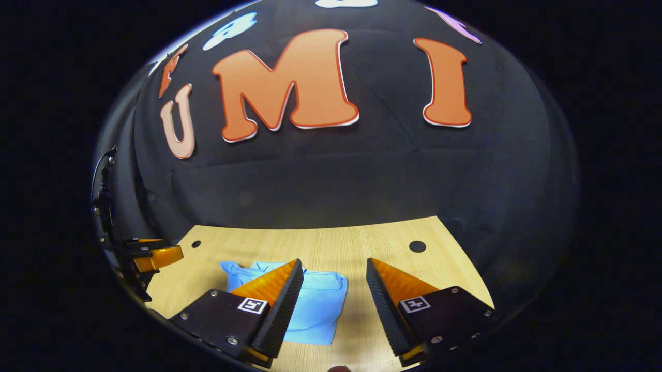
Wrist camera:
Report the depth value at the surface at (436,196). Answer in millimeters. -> Roughly 437 millimeters from the viewpoint.
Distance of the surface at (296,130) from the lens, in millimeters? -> Roughly 354 millimeters from the viewpoint.
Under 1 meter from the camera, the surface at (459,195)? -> Yep
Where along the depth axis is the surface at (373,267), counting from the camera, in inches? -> Its depth is about 4.8 inches.
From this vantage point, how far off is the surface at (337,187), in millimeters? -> Close to 441 millimeters.
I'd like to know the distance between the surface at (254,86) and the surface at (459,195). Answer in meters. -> That's roughly 0.677 meters.
